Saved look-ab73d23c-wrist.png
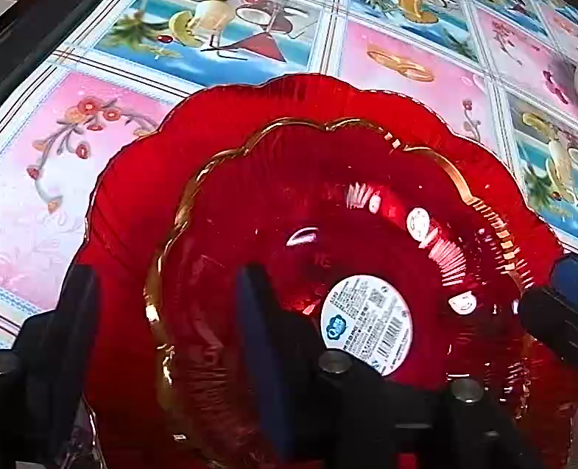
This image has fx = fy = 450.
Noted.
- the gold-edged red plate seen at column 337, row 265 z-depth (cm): 19.3
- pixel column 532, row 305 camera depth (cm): 15.4
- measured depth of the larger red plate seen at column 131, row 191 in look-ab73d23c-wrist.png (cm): 14.1
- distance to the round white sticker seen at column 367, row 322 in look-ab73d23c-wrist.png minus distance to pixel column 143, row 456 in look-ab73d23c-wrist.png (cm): 7.9
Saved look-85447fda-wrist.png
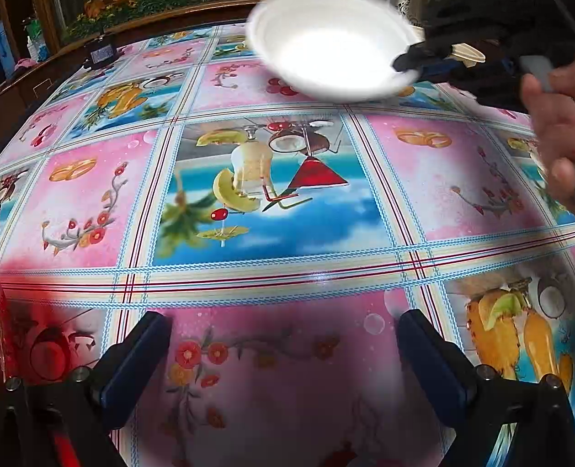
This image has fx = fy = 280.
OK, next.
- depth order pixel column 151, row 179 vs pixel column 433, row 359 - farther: pixel column 151, row 179
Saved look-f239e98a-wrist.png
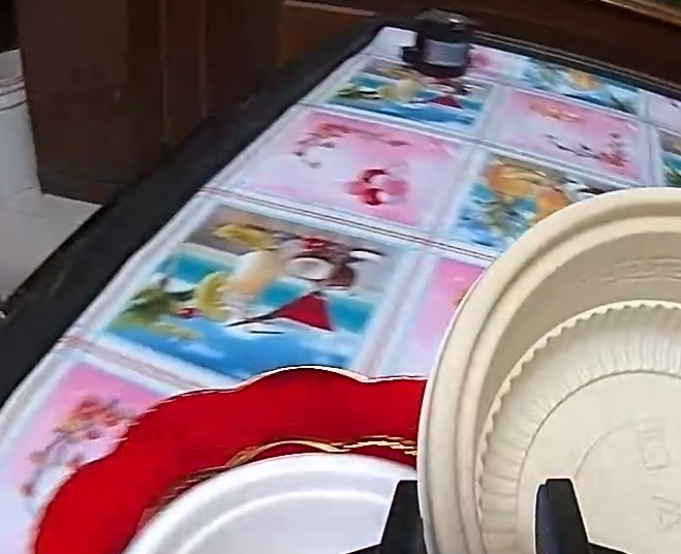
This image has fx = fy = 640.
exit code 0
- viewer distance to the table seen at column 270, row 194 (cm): 41.7
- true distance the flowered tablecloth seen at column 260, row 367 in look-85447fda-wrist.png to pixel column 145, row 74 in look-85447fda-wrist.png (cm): 37.0
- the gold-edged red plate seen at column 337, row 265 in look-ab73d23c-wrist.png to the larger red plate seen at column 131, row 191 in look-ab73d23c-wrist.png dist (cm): 9.2
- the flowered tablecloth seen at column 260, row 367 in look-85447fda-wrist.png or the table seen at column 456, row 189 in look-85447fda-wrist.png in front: flowered tablecloth
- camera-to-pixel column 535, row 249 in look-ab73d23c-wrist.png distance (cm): 18.9
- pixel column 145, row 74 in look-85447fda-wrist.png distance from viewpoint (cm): 29.5
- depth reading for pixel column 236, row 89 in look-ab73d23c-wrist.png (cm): 17.7
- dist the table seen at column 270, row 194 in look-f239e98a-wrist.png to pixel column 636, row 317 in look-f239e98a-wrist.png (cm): 29.7
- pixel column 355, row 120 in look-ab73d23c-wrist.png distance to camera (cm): 18.9
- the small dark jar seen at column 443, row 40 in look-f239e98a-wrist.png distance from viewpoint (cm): 58.0
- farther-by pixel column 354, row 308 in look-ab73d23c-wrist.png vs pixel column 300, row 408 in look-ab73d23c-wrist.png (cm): 10.8
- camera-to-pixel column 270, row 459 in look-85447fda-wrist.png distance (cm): 8.1
